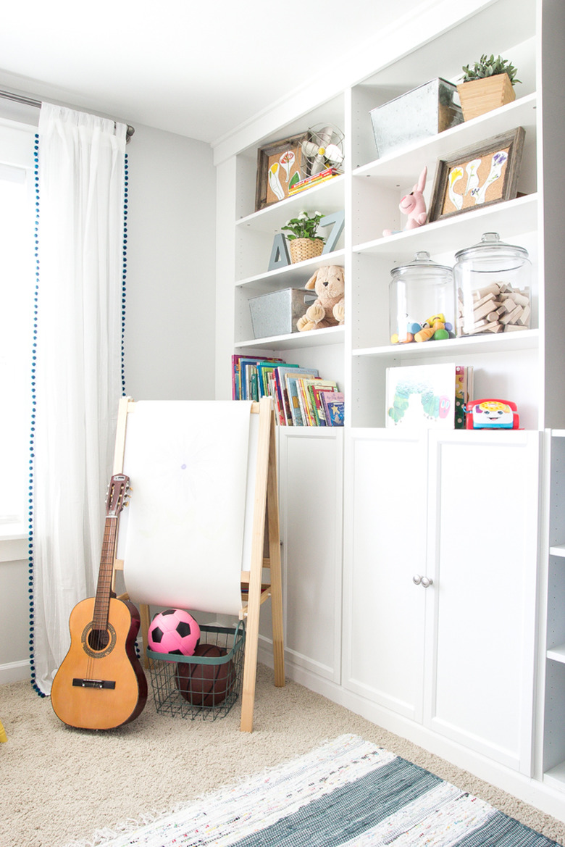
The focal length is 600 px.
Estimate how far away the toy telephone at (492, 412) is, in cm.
187.0
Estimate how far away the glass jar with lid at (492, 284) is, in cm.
196.3
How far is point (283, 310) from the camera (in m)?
2.85
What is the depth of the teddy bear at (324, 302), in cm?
260.9
